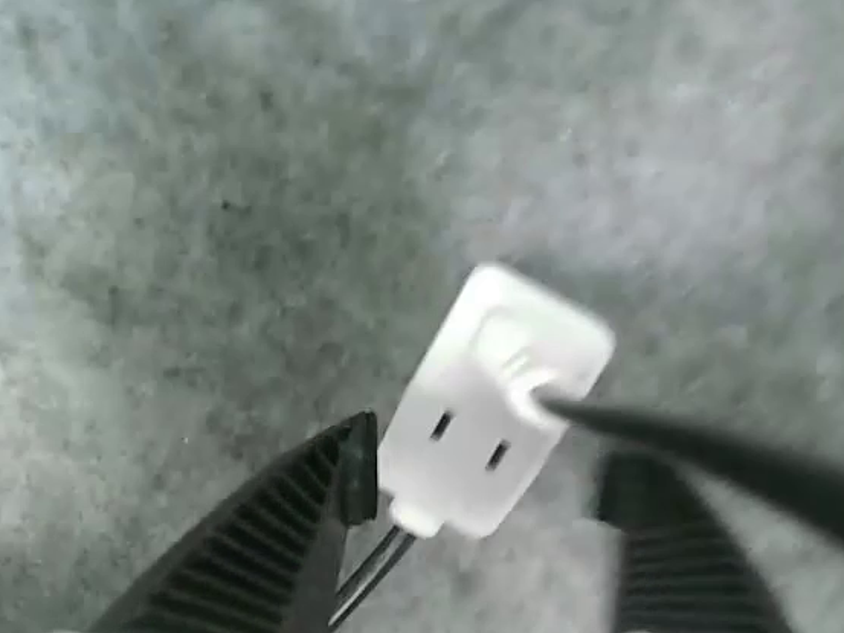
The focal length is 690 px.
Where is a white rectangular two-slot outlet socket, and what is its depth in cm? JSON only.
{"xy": [493, 397], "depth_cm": 14.4}
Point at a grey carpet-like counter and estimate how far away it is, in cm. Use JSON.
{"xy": [167, 145], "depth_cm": 15.1}
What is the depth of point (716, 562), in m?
0.091
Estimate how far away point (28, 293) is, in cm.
15.5
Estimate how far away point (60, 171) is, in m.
0.153
